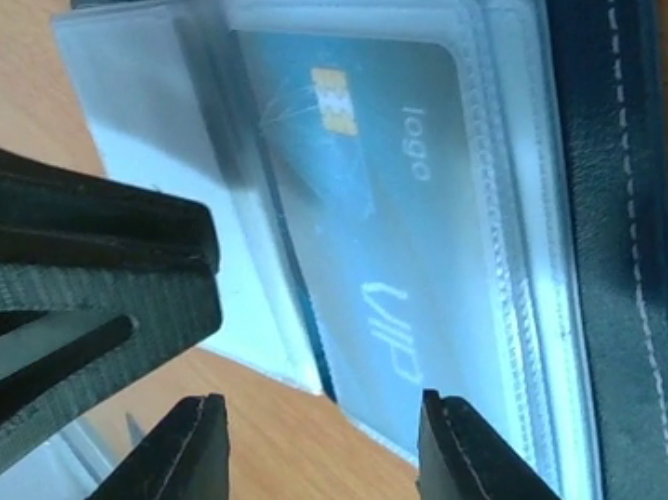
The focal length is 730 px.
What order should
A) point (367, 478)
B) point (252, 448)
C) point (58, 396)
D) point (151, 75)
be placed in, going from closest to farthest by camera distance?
point (58, 396)
point (151, 75)
point (367, 478)
point (252, 448)

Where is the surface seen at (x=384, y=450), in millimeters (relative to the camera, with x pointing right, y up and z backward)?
(12, -50, -190)

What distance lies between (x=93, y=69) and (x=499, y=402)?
4.70 inches

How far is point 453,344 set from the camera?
0.121 meters

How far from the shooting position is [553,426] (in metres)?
0.117

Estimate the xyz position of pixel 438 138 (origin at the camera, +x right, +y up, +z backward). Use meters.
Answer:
(0.014, 0.015, -0.100)

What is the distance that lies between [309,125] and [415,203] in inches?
0.94

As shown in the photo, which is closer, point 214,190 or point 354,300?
point 354,300

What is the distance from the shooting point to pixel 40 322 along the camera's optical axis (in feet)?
0.461

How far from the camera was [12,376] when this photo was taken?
5.24 inches

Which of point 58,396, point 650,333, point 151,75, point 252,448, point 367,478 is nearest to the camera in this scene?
point 650,333

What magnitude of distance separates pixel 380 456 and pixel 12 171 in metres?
0.115

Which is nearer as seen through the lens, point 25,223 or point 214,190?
point 25,223

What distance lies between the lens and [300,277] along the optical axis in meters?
0.151

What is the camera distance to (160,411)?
1.152 feet

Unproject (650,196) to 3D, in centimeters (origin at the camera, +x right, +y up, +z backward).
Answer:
(3.7, 0.6, -8.7)

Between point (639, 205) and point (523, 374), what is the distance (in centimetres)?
3.5

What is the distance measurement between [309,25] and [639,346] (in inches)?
2.57

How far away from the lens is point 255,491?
0.966 feet

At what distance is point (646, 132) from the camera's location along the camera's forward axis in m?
0.082

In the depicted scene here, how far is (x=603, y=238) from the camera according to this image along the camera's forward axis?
0.310ft

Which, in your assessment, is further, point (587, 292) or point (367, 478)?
point (367, 478)

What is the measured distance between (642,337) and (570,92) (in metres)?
0.035
